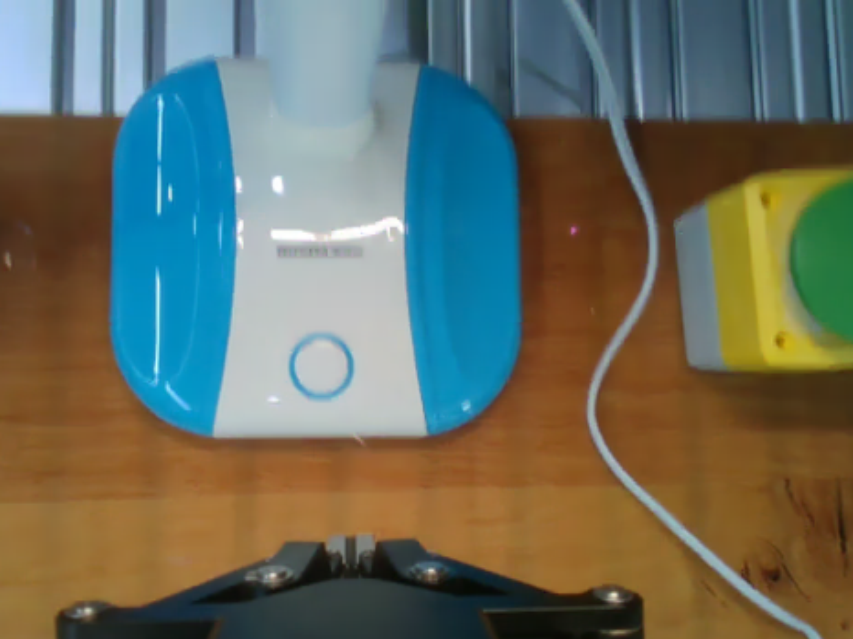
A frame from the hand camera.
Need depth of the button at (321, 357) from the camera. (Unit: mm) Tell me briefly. The camera sees the button at (321, 357) at a depth of 331 millimeters.
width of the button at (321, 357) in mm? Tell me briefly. The real width of the button at (321, 357) is roughly 25 millimeters.
